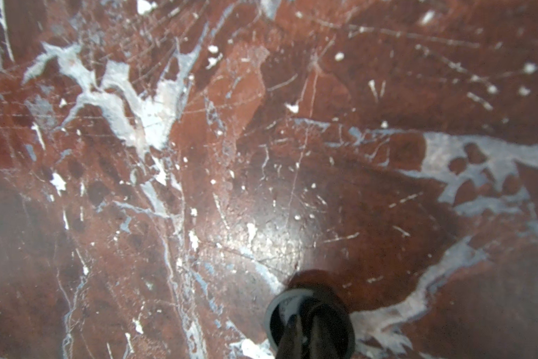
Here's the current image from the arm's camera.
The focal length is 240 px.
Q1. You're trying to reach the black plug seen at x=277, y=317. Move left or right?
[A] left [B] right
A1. [A]

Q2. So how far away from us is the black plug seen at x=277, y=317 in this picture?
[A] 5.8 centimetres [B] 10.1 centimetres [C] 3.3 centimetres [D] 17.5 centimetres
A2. [B]

